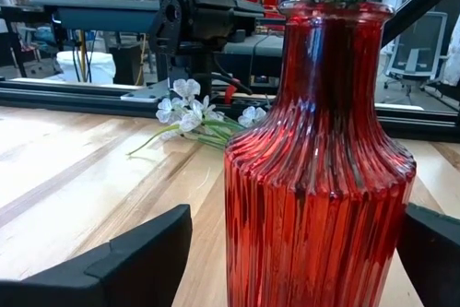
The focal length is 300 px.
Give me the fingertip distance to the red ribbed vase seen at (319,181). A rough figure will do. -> 4 centimeters
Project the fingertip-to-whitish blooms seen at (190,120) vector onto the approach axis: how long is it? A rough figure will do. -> 19 centimeters
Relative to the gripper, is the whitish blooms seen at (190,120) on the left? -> yes
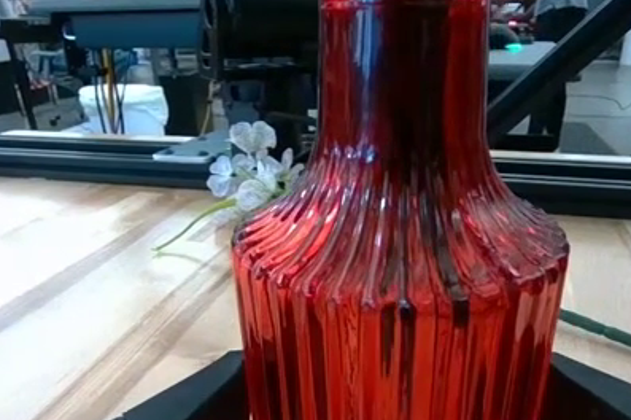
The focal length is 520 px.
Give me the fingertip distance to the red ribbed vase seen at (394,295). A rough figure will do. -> 4 centimeters
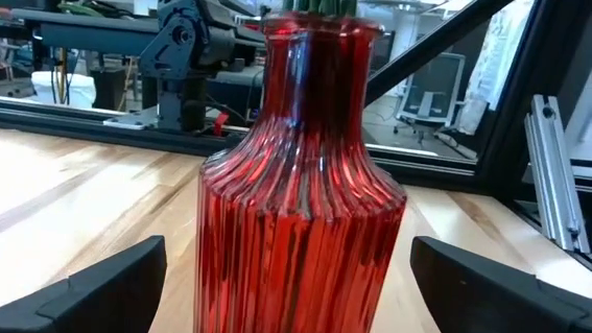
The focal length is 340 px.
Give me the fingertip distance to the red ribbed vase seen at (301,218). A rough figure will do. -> 4 centimeters
